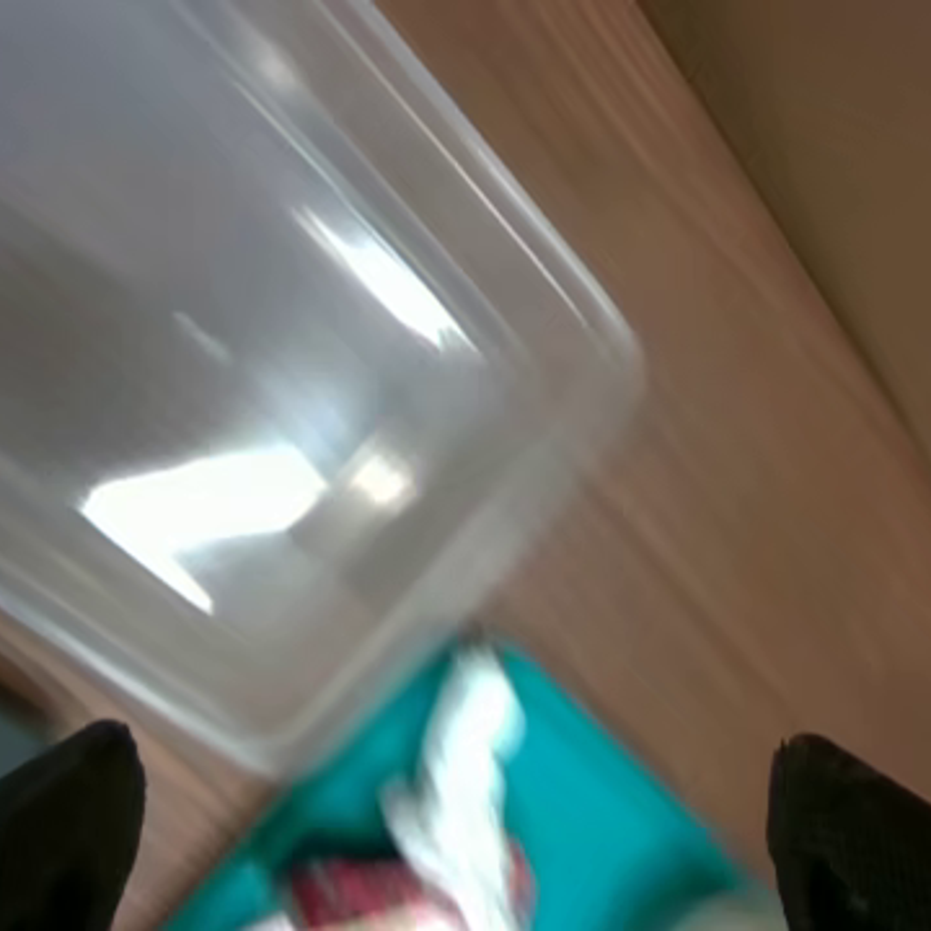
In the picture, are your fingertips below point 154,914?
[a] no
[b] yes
[a]
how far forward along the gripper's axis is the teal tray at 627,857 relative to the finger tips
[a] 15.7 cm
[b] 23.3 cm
[b]
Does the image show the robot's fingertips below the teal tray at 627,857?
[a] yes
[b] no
[b]
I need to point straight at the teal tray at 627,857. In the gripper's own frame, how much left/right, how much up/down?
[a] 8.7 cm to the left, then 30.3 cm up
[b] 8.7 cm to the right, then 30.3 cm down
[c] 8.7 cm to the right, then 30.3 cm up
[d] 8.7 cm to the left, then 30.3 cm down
[b]
